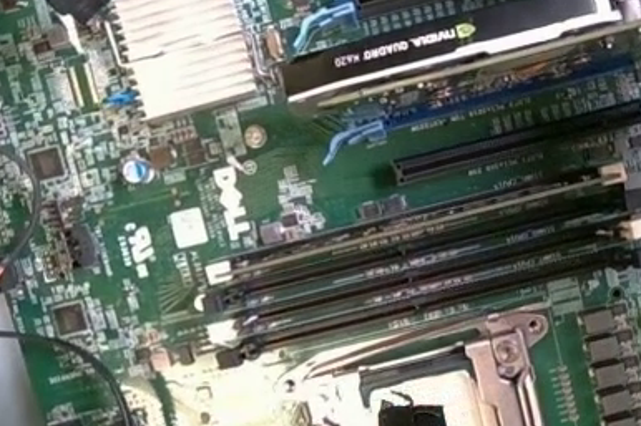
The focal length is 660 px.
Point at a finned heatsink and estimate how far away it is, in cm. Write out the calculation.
Location: (183, 45)
Endpoints: (126, 62), (242, 30)
Size in pixels = √((242 - 126)² + (62 - 30)²) = 120 px
True size ≈ 4.3 cm
Distance from the camera = focal length × true size / size in pixels = 660 × 4.3 / 120 = 23.6 cm
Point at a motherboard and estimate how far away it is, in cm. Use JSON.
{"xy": [322, 214], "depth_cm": 24.3}
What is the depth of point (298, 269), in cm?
24.1
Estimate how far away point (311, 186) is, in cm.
24.2
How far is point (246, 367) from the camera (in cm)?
24.8
